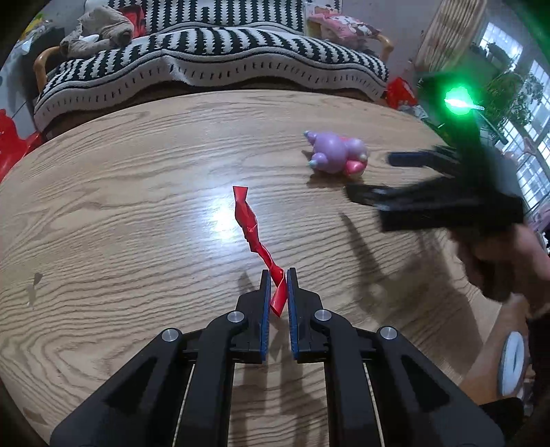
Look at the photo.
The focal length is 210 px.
Q: whats closer to the camera the black-and-white striped blanket seen at (213, 58) or the toy seen at (335, 155)
A: The toy, it seems.
Q: Not the pixel distance, the real one: how far is the black-and-white striped blanket seen at (213, 58) from the toy seen at (335, 155) in mm?
A: ~643 mm
Q: Is the point at (422, 262) farther from the camera than the point at (121, 298)?
A: yes
Q: How much deeper does the point at (252, 87) sit in the image than the point at (254, 393) in mm?
A: Close to 564 mm.
Q: Checking: how far is the twisted red wrapper strip seen at (253, 234) from my camera right now in mm?
A: Its depth is about 124 mm.
Q: Please compute the straight-line distance between the twisted red wrapper strip seen at (253, 234) and the point at (422, 262). Use mm.
A: approx 201 mm
Q: How far away does the wooden table seen at (120, 206) sit from the point where this was shot in mm?
A: Depth: 166 mm.
